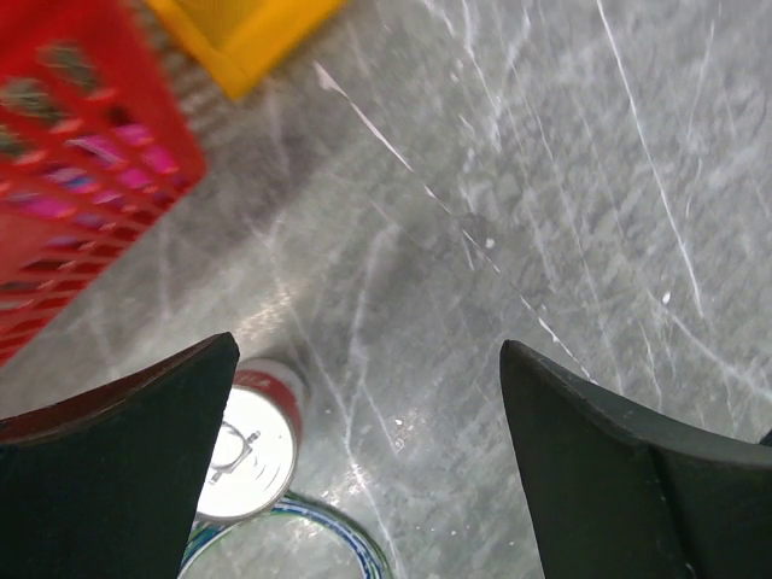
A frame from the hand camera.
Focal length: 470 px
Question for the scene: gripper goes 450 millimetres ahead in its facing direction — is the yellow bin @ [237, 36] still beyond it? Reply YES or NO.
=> NO.
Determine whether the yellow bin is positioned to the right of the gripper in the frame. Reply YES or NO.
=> NO.
